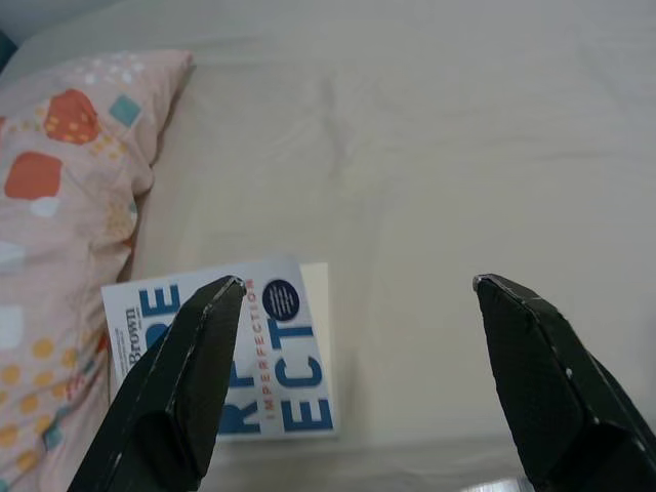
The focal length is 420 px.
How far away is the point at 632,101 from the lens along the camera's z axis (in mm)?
413

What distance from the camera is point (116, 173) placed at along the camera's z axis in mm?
470

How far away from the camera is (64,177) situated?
428 mm

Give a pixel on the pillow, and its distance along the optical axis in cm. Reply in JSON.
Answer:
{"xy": [62, 206], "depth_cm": 41.4}

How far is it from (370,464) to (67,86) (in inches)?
20.47

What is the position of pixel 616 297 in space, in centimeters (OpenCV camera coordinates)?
(22.2, 4.4, 32.1)

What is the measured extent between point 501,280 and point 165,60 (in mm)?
606

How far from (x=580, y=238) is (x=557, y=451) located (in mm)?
331

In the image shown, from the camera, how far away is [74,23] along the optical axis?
84.7 cm

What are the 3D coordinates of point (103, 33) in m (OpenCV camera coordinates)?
(-0.439, -0.400, 0.795)

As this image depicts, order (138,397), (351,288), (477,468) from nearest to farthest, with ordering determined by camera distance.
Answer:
(138,397) < (477,468) < (351,288)

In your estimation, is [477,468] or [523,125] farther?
[523,125]

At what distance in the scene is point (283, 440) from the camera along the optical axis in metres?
0.34

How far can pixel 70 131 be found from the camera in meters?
0.46

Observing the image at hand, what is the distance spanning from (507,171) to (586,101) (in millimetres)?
120

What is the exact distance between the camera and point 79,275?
1.300ft

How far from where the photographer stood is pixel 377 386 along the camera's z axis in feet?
1.10

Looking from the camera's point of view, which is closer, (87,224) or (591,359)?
(591,359)
